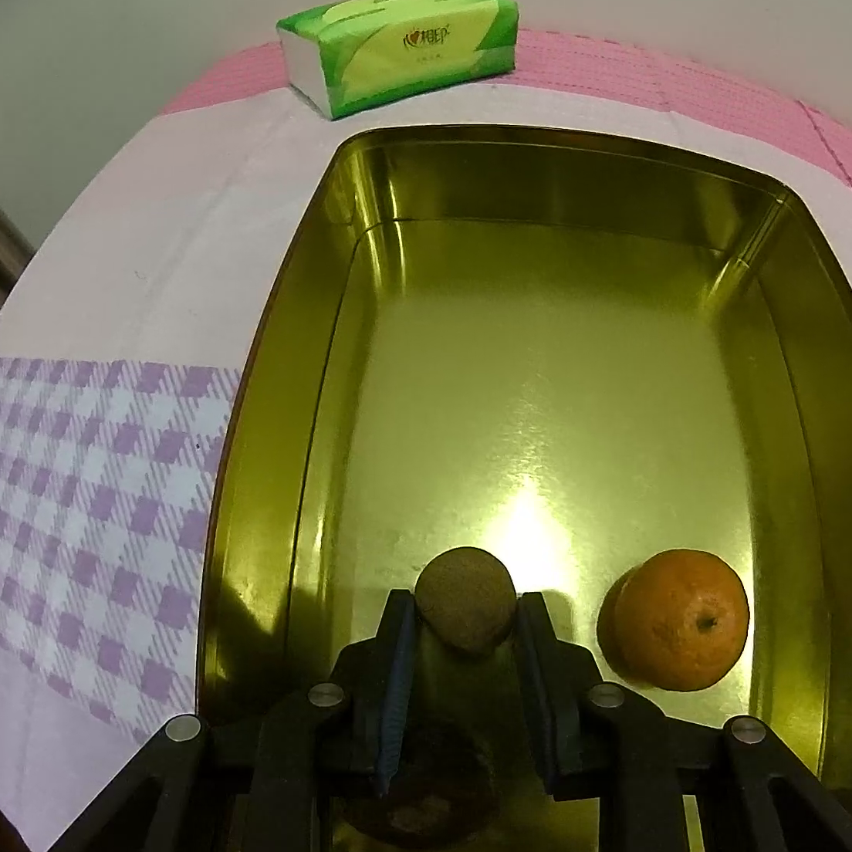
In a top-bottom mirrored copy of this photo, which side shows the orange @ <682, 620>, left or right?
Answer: right
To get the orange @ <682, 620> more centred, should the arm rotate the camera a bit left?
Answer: no
